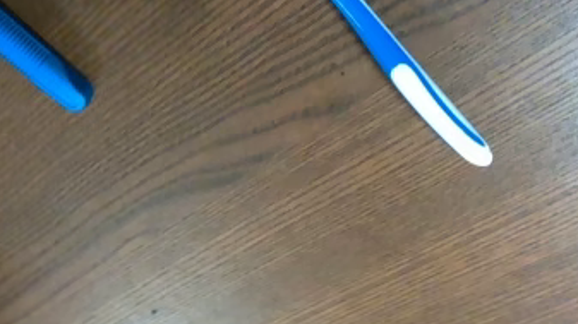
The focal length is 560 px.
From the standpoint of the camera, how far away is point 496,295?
0.765ft

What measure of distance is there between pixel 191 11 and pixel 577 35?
0.122m

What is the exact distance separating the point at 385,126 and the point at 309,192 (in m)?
0.039

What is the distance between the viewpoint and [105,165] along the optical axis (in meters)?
0.215

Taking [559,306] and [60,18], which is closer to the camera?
[60,18]

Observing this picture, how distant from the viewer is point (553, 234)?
215 mm

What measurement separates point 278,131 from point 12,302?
0.160 meters

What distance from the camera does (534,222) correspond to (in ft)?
0.700

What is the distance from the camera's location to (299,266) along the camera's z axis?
233 mm

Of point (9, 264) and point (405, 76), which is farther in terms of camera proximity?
point (9, 264)

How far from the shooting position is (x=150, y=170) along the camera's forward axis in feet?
0.704

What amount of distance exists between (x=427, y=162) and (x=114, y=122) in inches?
4.57

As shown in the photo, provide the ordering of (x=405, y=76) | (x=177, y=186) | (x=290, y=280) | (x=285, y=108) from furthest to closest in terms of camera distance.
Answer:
(x=290, y=280) > (x=177, y=186) > (x=285, y=108) > (x=405, y=76)

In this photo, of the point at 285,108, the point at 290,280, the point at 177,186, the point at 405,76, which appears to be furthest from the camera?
the point at 290,280

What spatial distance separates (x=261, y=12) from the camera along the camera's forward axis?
18.0 centimetres

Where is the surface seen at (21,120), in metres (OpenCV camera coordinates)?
(-0.102, -0.016, 0.207)

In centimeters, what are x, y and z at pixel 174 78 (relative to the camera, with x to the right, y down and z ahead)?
(-4.0, -2.9, 19.4)

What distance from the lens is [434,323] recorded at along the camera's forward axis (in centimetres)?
24.3

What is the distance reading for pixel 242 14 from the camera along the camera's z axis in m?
0.181

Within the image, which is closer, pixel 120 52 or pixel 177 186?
pixel 120 52

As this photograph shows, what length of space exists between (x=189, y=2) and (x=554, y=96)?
0.408 ft

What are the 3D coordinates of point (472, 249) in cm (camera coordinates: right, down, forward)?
(7.2, 3.5, 22.2)

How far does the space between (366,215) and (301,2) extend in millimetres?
86
